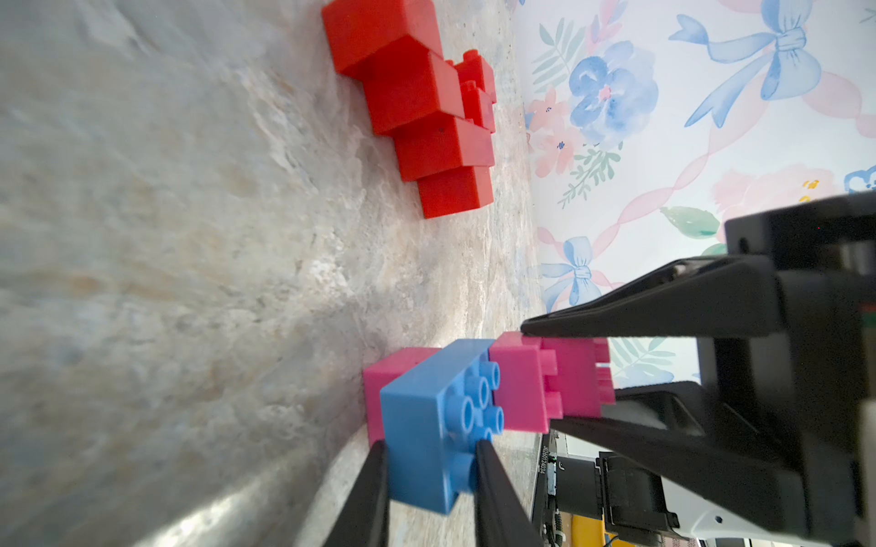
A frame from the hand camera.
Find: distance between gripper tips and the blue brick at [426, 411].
23mm
